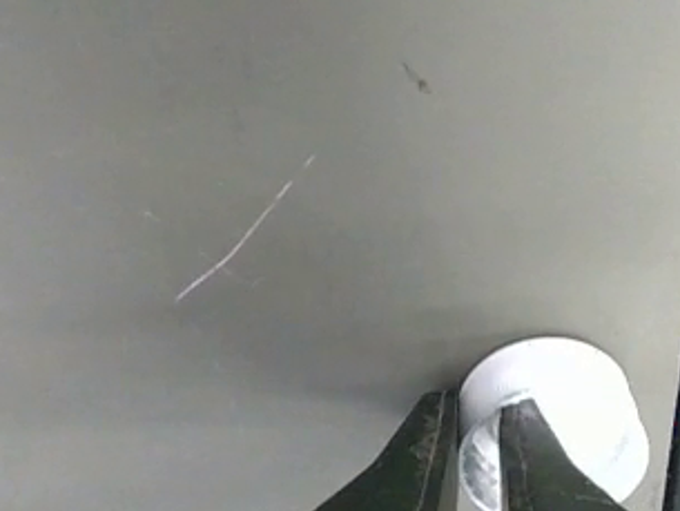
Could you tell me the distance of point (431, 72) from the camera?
0.372 ft

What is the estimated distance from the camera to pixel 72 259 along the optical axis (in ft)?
0.43

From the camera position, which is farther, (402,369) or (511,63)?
(402,369)

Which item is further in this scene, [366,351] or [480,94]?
[366,351]

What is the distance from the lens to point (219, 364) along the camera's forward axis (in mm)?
143

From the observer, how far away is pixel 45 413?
0.15 m

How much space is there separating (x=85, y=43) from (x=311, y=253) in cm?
4.1

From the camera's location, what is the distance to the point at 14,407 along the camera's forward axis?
0.15m

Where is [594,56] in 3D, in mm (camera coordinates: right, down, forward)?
(33, -26, 111)

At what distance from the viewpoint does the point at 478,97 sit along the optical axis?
0.12 m

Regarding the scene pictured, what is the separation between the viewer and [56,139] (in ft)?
0.39

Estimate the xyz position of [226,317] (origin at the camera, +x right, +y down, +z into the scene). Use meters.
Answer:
(-0.017, 0.010, 0.137)

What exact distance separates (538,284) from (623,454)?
1.33 inches

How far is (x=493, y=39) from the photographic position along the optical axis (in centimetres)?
11.0

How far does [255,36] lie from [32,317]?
57 millimetres

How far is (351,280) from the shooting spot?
0.13 metres

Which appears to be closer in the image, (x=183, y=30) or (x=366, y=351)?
(x=183, y=30)

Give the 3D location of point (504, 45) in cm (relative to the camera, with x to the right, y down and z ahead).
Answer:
(2.1, -2.7, 11.1)

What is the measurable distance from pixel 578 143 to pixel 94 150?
0.07m

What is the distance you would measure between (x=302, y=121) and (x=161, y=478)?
75 millimetres

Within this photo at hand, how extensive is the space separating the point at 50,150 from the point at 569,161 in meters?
0.07
